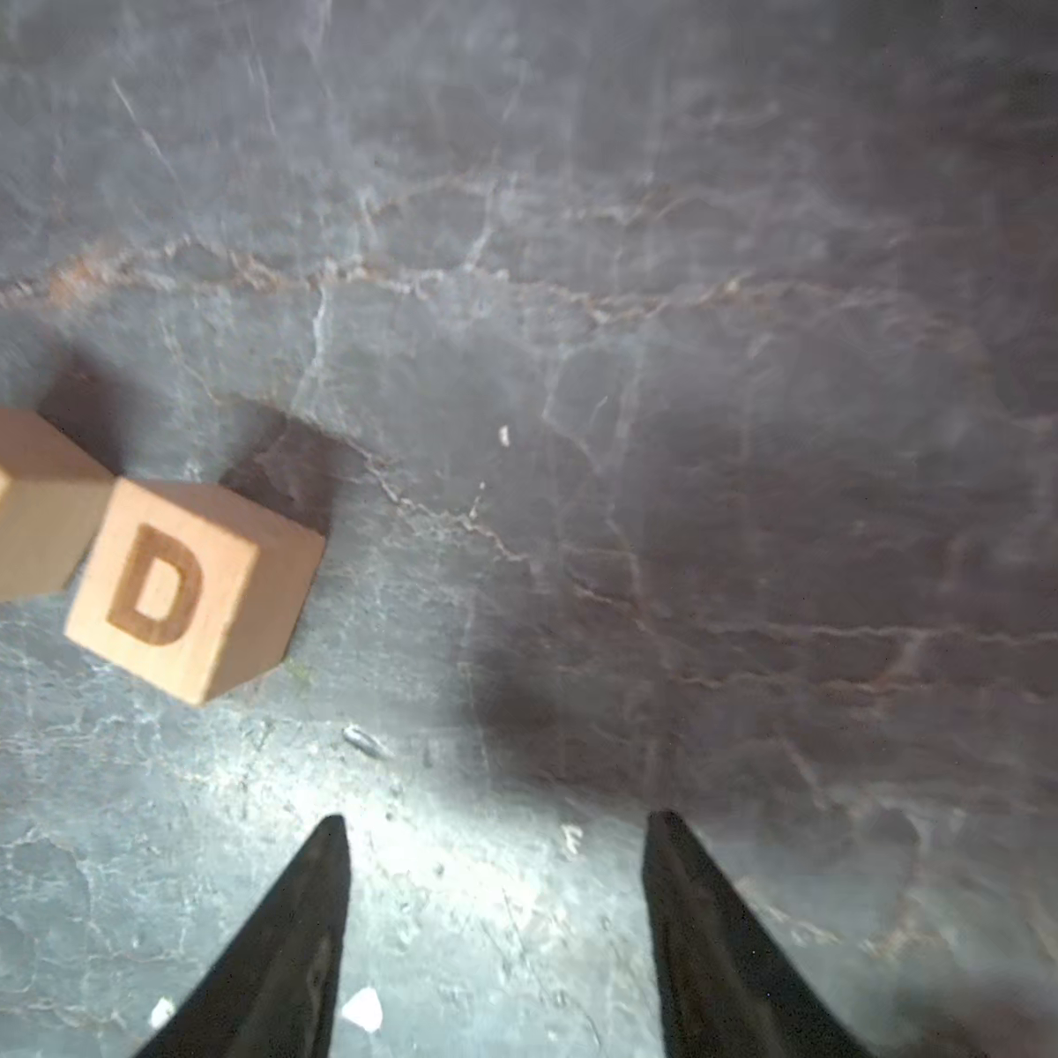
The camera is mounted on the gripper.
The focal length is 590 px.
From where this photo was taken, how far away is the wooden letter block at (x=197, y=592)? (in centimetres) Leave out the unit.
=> 10.6
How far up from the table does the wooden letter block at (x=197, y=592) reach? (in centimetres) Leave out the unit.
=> 2.9
